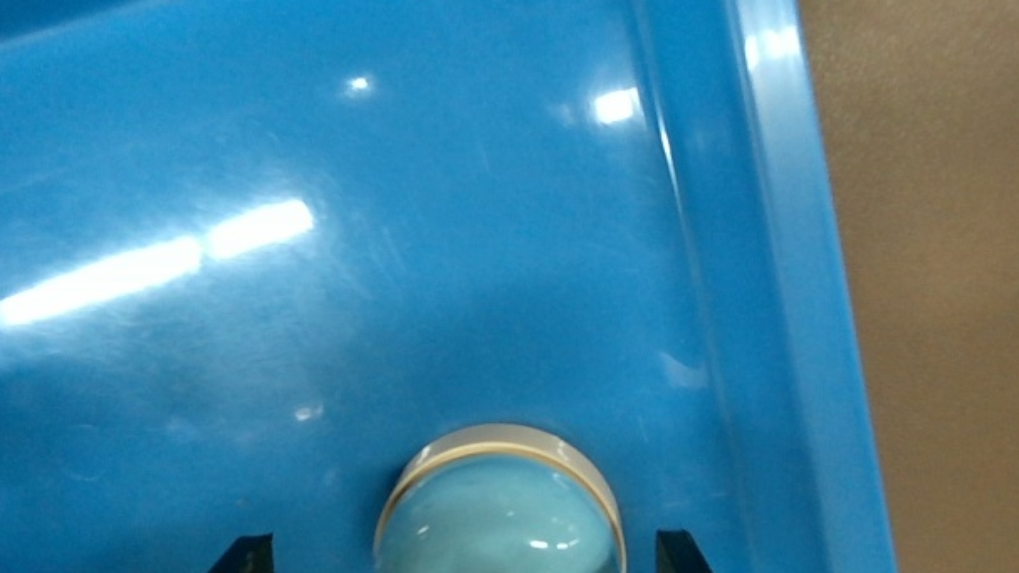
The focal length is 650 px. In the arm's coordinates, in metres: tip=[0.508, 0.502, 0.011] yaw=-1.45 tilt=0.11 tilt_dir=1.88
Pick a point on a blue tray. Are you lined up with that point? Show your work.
Blue tray: at (338, 187)
Where the gripper would land: (464, 545)
Offset right in the picture ~ -0.031 m
Offset up in the picture ~ 0.089 m
Picture right, in the arm's axes = (cos(yaw), sin(yaw)) = (cos(-1.45), sin(-1.45)) = (0.121, -0.993)
Picture up, in the arm's axes = (-sin(yaw), cos(yaw)) = (0.993, 0.121)
Move = offset right * picture right + offset up * picture up = -0.031 * (0.121, -0.993) + 0.089 * (0.993, 0.121) = (0.085, 0.042) m
New position = tip + move = (0.508, 0.502) + (0.085, 0.042) = (0.593, 0.544) m
Length of the move = sqrt(0.085**2 + 0.042**2) = 0.095 m
Lined up (within 0.02 m)? 0.095 >= 0.02, so no
